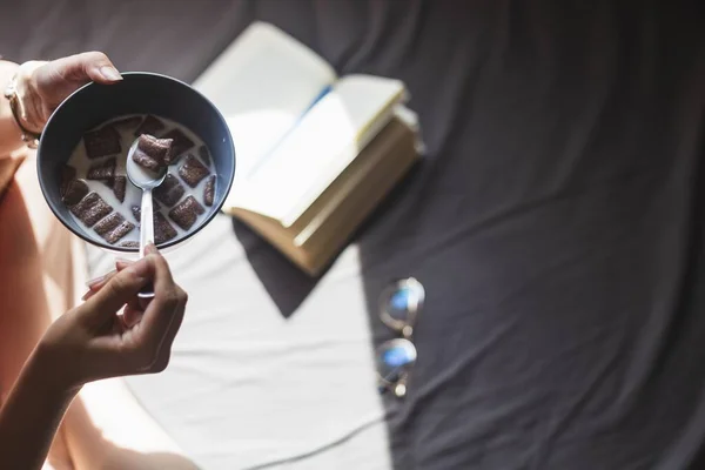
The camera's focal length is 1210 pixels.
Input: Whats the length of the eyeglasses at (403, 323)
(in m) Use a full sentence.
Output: The object referred to as the eyeglasses at (403, 323) is roughly 0.115 m long.
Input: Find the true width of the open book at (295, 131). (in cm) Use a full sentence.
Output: The physical width of the open book at (295, 131) comes out to 24.7 cm.
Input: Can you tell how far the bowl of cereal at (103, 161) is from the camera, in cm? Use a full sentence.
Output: In camera coordinates, the bowl of cereal at (103, 161) has a depth of 94.4 cm.
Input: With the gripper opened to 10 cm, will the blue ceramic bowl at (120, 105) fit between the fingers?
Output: no
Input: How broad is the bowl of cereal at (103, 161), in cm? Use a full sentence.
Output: The true width of the bowl of cereal at (103, 161) is 13.9 cm.
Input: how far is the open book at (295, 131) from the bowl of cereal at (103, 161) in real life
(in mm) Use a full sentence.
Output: Taking depth into account, the bowl of cereal at (103, 161) and the open book at (295, 131) are 315 mm apart.
